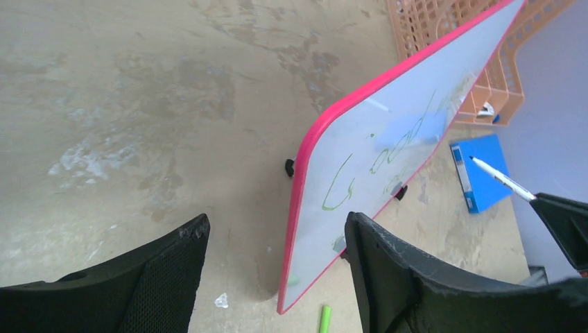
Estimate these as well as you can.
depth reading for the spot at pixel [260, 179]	40.9 cm
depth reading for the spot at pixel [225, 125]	39.8 cm
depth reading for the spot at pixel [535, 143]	74.2 cm
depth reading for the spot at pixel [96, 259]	29.9 cm
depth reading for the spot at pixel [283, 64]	46.6 cm
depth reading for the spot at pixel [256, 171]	40.9 cm
